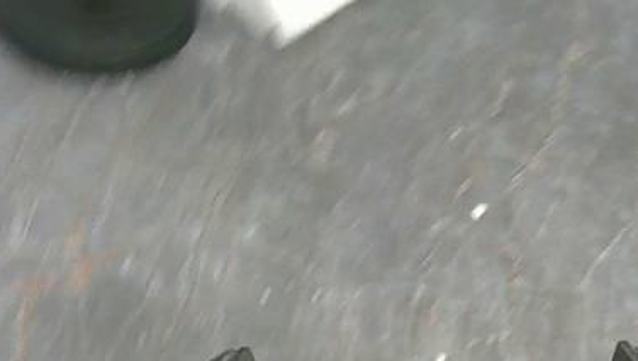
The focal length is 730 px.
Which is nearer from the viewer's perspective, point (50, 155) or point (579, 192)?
point (50, 155)

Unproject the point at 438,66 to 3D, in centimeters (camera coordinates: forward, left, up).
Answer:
(48.1, -7.9, 7.4)

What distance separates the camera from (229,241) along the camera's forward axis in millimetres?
395

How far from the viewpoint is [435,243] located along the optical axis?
1.353ft

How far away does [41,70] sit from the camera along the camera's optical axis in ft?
1.42

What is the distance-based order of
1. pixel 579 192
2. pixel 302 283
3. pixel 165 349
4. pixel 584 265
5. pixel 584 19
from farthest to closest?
pixel 584 19 → pixel 579 192 → pixel 584 265 → pixel 302 283 → pixel 165 349

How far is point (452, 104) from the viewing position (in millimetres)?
467

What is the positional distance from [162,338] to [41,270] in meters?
0.07

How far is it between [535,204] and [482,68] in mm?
104

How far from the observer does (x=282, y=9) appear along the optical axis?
42.9cm

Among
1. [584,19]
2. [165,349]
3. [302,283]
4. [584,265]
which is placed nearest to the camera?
[165,349]

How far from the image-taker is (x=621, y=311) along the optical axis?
40.8 centimetres

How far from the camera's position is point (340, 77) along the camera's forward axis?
0.46m

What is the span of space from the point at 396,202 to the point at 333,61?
0.10m

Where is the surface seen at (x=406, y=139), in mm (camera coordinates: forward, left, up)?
(447, -54, 24)

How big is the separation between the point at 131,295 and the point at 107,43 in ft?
0.47

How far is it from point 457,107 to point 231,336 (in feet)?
0.67

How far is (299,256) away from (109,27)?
164mm

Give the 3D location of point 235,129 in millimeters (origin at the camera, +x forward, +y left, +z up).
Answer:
(432, 45, 28)

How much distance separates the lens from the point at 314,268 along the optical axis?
15.50 inches

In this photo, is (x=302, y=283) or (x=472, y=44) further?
(x=472, y=44)

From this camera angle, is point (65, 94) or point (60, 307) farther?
point (65, 94)

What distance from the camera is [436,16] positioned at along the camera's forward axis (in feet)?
1.65
